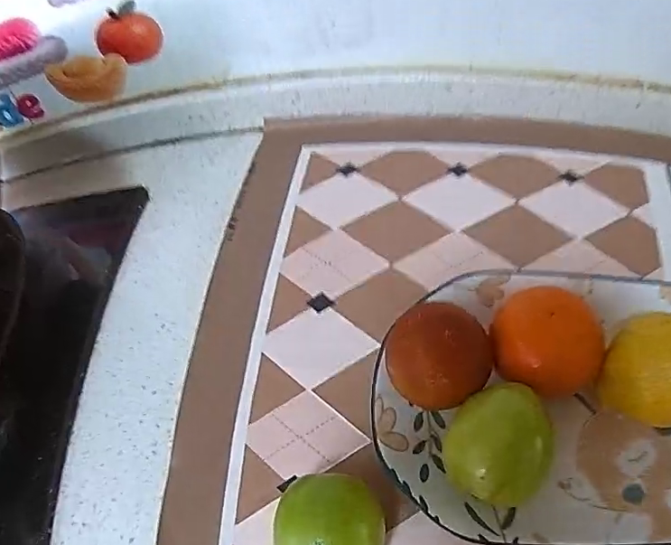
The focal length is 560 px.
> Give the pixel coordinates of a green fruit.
(498, 440)
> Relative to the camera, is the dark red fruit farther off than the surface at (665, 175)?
Nope.
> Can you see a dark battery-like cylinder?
Nope.
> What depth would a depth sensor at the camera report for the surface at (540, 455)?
About 9.1 inches.
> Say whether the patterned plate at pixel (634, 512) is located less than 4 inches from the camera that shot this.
Nope.
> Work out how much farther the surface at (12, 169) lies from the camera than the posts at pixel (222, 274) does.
The camera can't see the posts from here.
